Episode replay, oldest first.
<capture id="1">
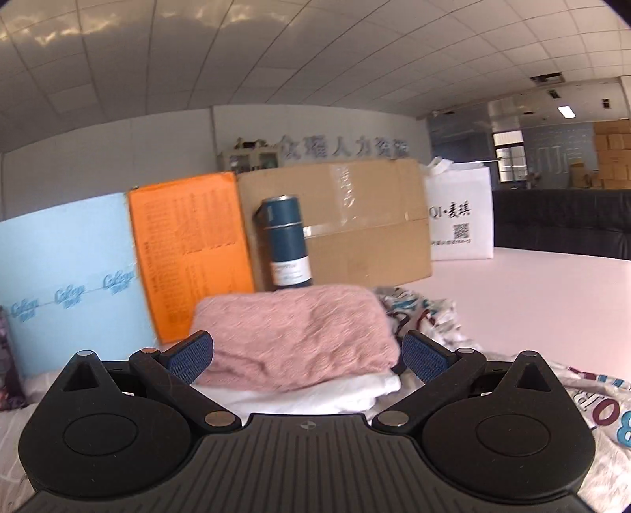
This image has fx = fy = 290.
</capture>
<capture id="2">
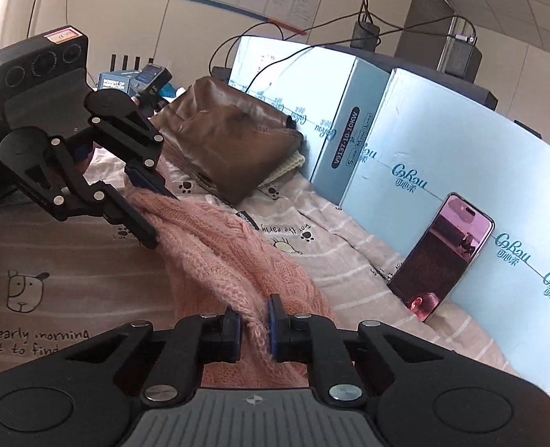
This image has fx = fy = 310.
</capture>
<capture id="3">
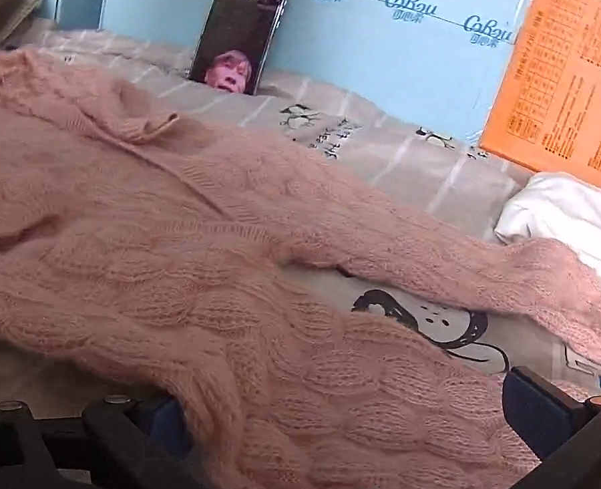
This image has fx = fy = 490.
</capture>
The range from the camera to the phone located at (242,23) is 468 millimetres.
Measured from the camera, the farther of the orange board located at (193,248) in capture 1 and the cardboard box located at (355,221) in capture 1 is the cardboard box.
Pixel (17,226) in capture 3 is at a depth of 190 millimetres.
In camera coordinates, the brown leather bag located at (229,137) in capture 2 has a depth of 511 millimetres.
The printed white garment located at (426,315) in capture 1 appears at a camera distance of 317 millimetres.
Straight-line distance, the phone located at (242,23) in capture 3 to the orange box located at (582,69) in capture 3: 387 millimetres.
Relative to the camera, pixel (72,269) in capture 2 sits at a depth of 244 millimetres.
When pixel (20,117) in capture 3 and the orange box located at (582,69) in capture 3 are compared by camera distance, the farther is the orange box located at (582,69) in capture 3.
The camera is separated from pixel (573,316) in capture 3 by 230 millimetres.
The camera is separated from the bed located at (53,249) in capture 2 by 250 millimetres.
